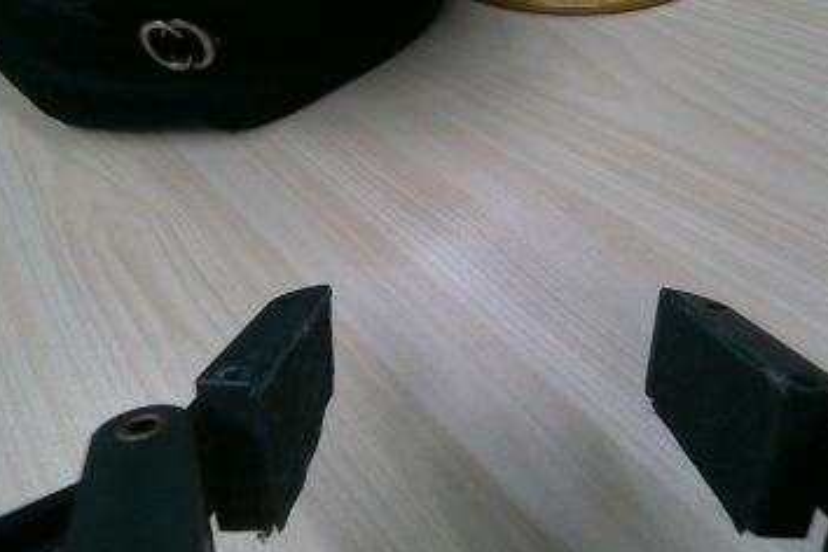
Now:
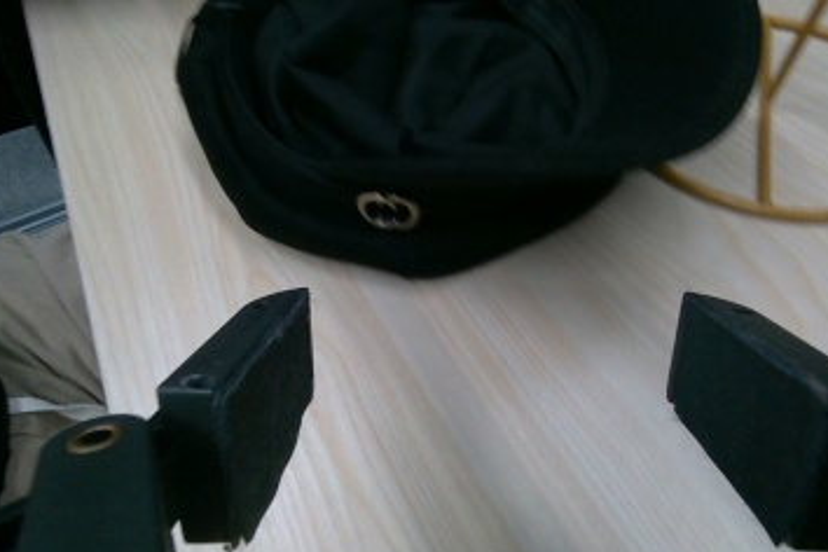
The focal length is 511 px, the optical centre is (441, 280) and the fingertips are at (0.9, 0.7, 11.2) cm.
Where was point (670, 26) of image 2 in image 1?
out of view
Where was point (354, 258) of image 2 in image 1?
[166, 120]
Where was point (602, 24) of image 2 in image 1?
out of view
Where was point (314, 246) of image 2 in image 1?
[120, 116]
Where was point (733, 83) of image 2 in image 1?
out of view
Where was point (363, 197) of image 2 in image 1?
[145, 30]
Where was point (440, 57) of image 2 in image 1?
out of view
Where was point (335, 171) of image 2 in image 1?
[106, 3]
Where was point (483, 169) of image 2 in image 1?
out of view
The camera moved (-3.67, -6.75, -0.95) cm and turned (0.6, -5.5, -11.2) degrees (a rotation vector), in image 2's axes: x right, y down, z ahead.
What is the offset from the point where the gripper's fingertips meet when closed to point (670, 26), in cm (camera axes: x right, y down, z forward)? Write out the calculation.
Same point in image 1: out of view, so can't triangulate
Depth ≈ 20.5 cm
Right of the camera ≈ 9.3 cm
Down from the camera ≈ -10.3 cm
Offset = (right, down, depth) − fingertips = (9.3, -10.3, 20.5) − (0.9, 0.7, 11.2) = (8.4, -11.0, 9.3) cm
If I closed now, would that point be between the fingertips? no
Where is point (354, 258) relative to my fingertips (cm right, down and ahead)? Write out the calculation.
Same point in image 1: (166, 120)
Lens distortion: small
Corrected for the turn = (166, 120) rotated by (-0.6, 5.5, 11.2) degrees = (260, 89)
Shift in y = 89 − 258 = -169 px
Pixels from centre = 89 − 280 = -191 px
Depth = (focal length × move down − pixels from centre × move ahead) ÷ shift = (511 × (-6.75) − (-191) × (-0.95)) ÷ (-169) = (-3449.25 − 181.45) ÷ (-169) = -3630.7 ÷ (-169) = 21.5 cm
Right of the camera = (x − centre x) × depth ÷ focal length = (354 − 441) × 21.5 ÷ 511 = -3.7 cm
Down from the camera = (y − centre y) × depth ÷ focal length = (258 − 280) × 21.5 ÷ 511 = -0.9 cm
Offset = (right, down, depth) − fingertips = (-3.7, -0.9, 21.5) − (0.9, 0.7, 11.2) = (-4.6, -1.6, 10.3) cm
If I closed now, would that point be between the fingertips? no
